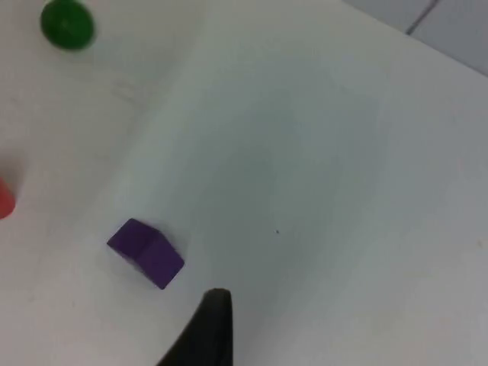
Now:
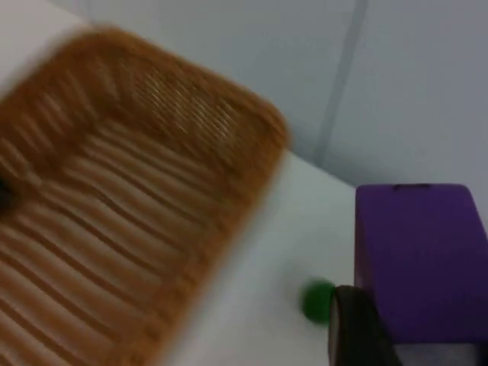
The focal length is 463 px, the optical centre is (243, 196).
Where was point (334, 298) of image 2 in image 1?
on the gripper
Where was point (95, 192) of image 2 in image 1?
out of view
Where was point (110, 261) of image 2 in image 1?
out of view
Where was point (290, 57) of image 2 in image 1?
out of view
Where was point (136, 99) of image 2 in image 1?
out of view
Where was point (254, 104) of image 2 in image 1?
out of view
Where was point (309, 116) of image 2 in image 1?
out of view
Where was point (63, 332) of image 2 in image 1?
out of view
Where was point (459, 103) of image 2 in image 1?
out of view
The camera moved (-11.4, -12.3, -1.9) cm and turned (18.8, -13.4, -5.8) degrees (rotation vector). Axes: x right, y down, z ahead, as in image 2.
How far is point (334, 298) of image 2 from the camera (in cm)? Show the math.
Same point in image 1: it moves with the camera, so can't triangulate
Depth by eye ≈ 11.0 cm
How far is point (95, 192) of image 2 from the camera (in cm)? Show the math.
Same point in image 1: out of view, so can't triangulate
Depth by eye ≈ 55.5 cm
